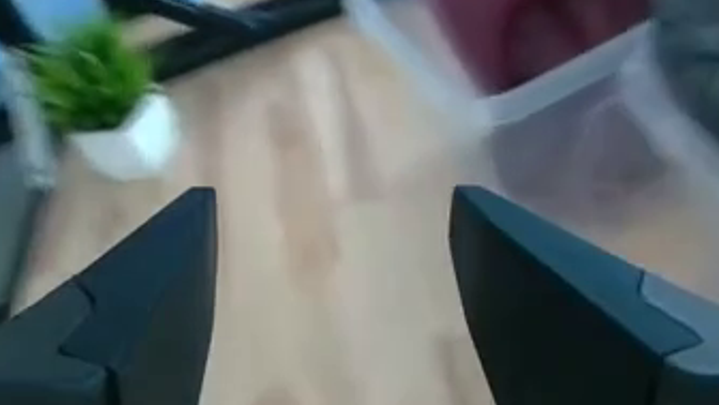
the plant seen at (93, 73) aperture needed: 10 centimetres
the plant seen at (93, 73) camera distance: 60 centimetres
